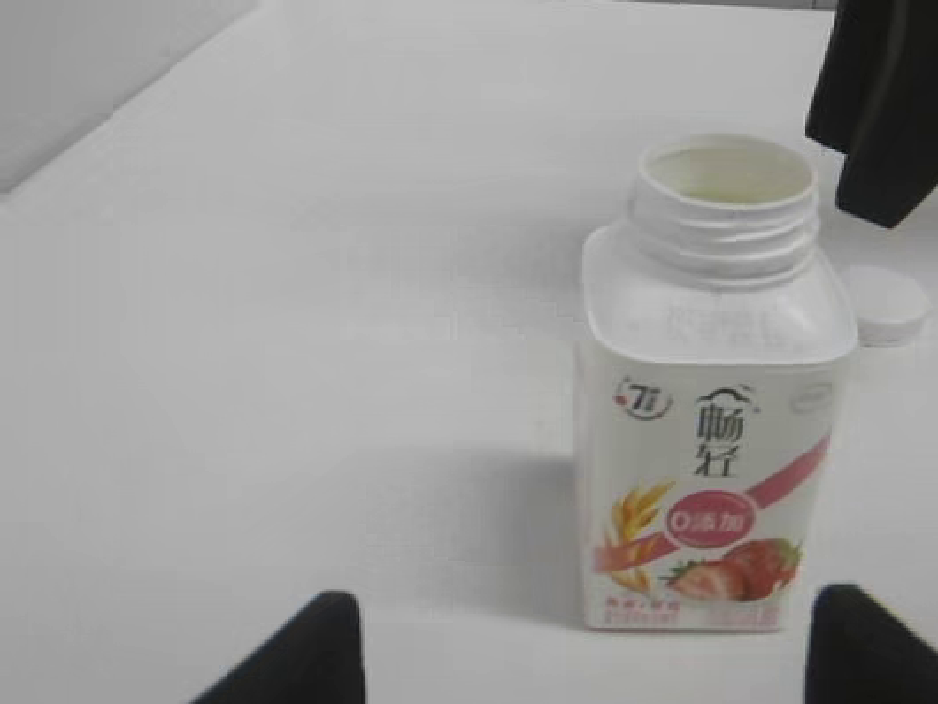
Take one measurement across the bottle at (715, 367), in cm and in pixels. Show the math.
True size ~ 12.7 cm
Endpoints: (712, 628), (719, 134)
Size in pixels = sqrt((719 - 712)**2 + (628 - 134)**2) = 494 px
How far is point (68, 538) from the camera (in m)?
0.258
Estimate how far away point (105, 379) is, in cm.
31.2
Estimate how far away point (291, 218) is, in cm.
40.2
